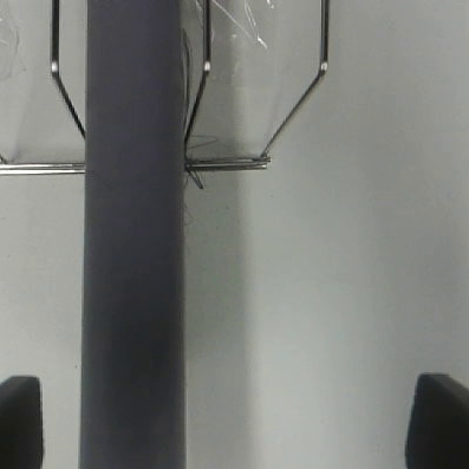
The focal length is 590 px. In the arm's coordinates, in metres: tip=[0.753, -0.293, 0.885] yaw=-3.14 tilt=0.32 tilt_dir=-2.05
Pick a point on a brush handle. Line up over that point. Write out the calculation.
Brush handle: at (132, 308)
Where the gripper would land: (168, 305)
Offset right in the image: about -0.019 m
Offset up in the image: about 0.016 m
Image right, in the arm's axes = (cos(yaw), sin(yaw)) = (cos(-3.14), sin(-3.14)) = (-1.000, -0.002)
Image up, in the arm's axes = (-sin(yaw), cos(yaw)) = (0.002, -1.000)
Move = offset right * image right + offset up * image up = -0.019 * (-1.000, -0.002) + 0.016 * (0.002, -1.000) = (0.019, -0.016) m
New position = tip + move = (0.753, -0.293) + (0.019, -0.016) = (0.772, -0.309) m
Distance to move = sqrt(0.019^2 + (-0.016)^2) = 0.025 m
Lined up to begin with (within 0.02 m)? 0.025 >= 0.02, so no
